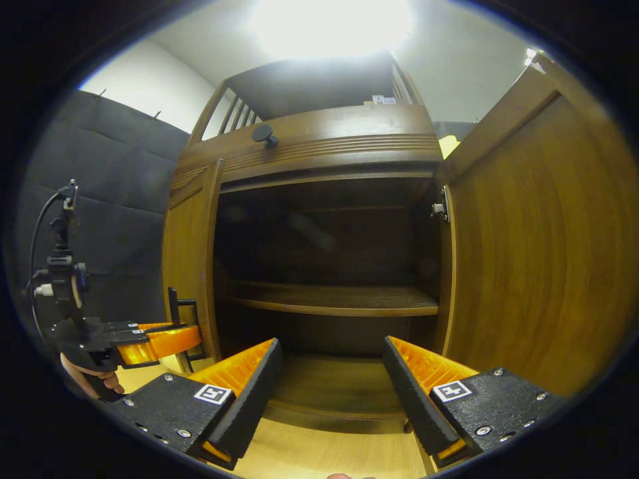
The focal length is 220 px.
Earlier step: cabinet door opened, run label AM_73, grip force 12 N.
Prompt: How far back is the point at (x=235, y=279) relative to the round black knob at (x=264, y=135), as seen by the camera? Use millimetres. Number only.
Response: 334

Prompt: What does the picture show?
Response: An open, empty wooden cabinet seen from between two black and orange gripper jaws.

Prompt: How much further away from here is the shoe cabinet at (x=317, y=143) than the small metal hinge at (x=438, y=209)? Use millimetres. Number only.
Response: 64

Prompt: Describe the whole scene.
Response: A brown wooden cabinet stands open, with an empty shelf inside and a dark knob on the front above the opening. Black and orange gripper jaws reach in from the bottom, and another black and orange device is held by a hand at the left. A dark covering hangs behind on the left, and a bright light shines overhead.

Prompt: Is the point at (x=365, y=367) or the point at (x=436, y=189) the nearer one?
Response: point at (x=436, y=189)

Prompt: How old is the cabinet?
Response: I can't tell the cabinet's age from the photo.

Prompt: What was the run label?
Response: The run label was AM_73.

